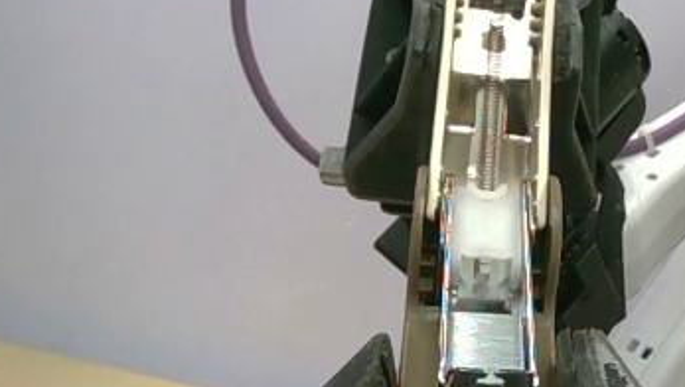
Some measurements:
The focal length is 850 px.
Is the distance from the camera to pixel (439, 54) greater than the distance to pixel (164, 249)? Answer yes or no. No.
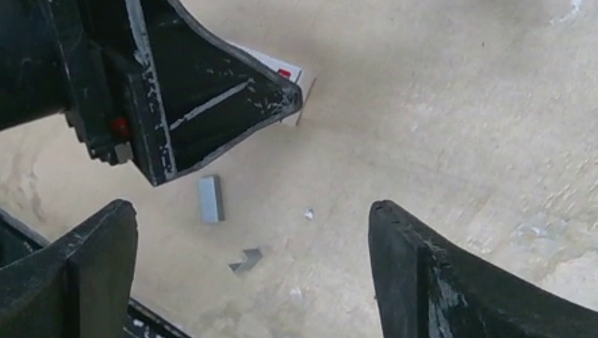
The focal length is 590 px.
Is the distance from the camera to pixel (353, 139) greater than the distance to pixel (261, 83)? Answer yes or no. Yes.
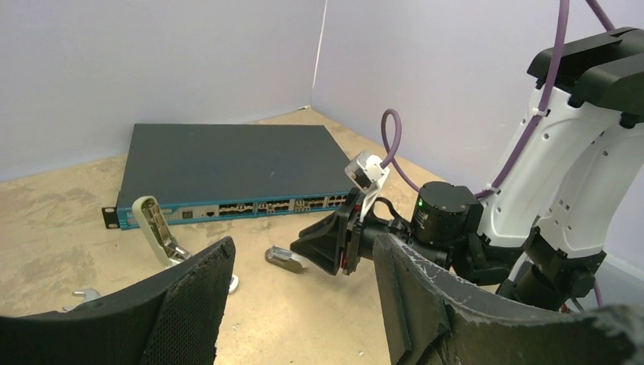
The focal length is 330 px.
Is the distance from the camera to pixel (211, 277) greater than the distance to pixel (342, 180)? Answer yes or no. No.
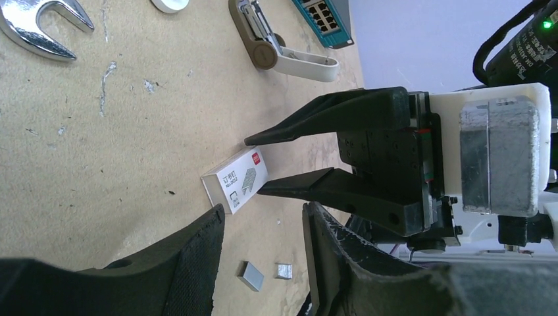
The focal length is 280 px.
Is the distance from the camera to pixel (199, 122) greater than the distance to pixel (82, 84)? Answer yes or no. Yes.
